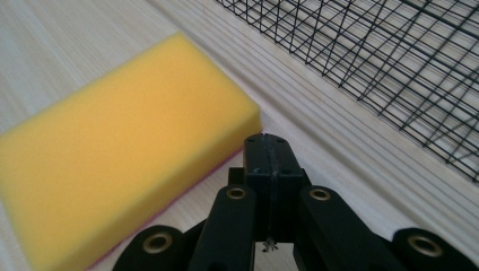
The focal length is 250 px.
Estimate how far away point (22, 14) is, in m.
0.196
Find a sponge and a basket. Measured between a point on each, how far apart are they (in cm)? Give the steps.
Sponge: pixel (118, 140), depth ≈ 10.9 cm
Basket: pixel (385, 62), depth ≈ 14.5 cm
Offset across the image ≈ 14.8 cm
Depth offset = 14.5 - 10.9 = 3.6 cm
Straight-line distance = √(offset across the image² + depth offset²) = √(14.8² + 3.6²) = 15.2 cm
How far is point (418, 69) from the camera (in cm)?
14.9
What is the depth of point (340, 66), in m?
0.155
